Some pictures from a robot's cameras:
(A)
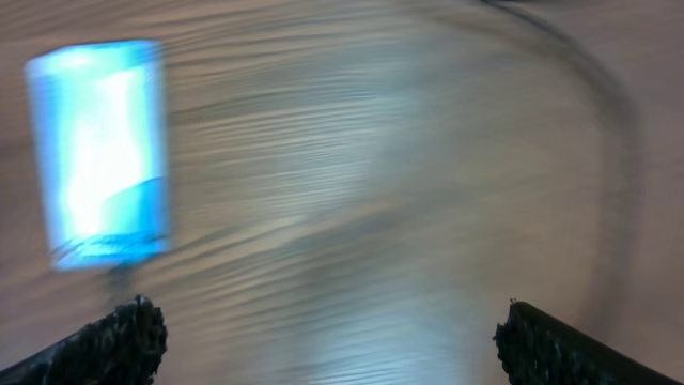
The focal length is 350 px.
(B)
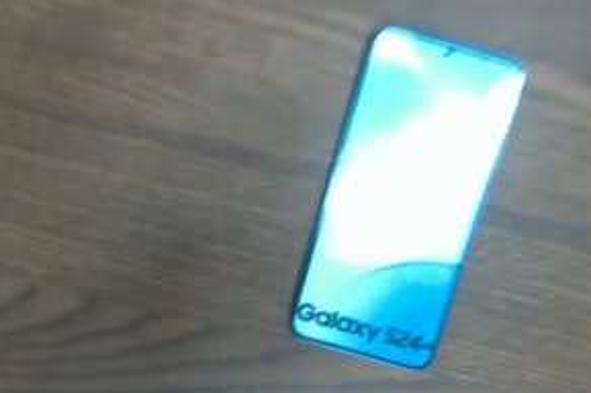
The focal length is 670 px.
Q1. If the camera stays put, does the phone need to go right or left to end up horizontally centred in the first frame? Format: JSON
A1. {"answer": "right"}

